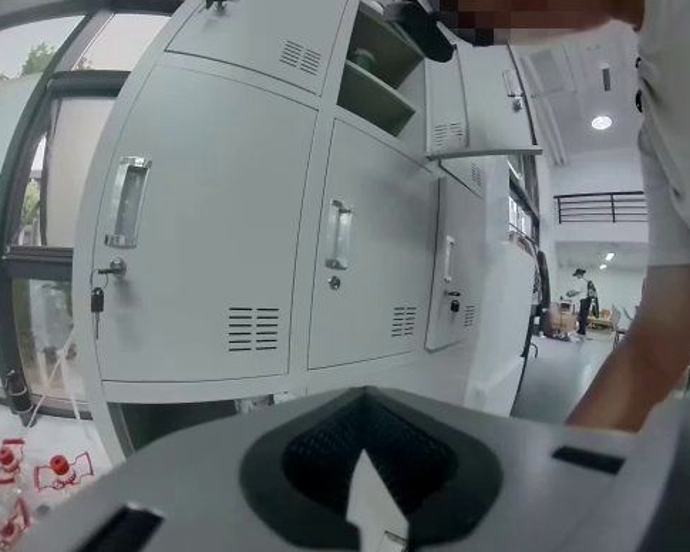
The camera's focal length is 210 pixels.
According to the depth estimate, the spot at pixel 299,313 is 307 millimeters from the camera.
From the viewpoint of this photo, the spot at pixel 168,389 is 213 millimeters away.
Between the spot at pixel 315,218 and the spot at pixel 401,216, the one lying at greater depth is the spot at pixel 401,216.
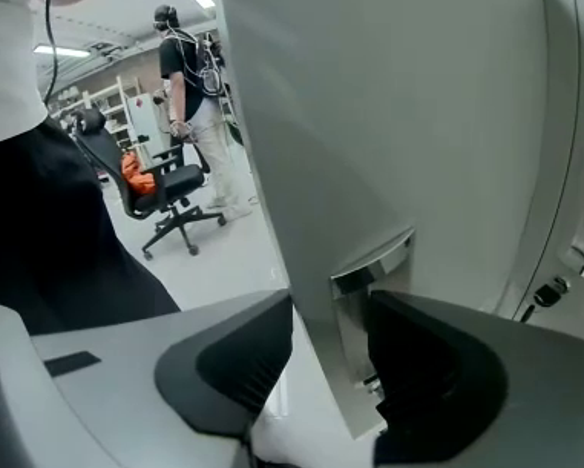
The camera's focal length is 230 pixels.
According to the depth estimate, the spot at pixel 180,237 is 1757 millimeters from the camera.
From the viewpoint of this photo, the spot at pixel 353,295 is 98 millimeters away.
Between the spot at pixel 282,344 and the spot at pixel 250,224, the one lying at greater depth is the spot at pixel 250,224.
